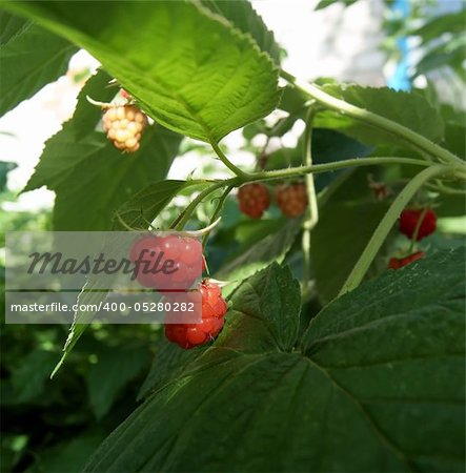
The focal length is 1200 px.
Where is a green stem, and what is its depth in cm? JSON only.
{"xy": [284, 176], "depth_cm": 32.0}
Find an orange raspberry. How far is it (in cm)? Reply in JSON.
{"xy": [124, 126], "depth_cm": 35.9}
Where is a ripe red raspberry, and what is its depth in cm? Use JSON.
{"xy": [162, 258], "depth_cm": 31.2}
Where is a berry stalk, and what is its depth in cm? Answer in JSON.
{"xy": [311, 198], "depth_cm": 40.6}
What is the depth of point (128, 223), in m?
0.321
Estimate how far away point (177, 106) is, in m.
0.289
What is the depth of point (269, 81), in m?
0.288
